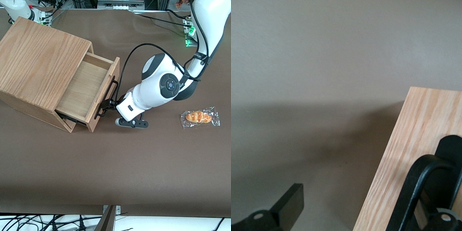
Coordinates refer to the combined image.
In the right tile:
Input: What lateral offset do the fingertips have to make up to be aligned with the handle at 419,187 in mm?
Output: Right by 47 millimeters
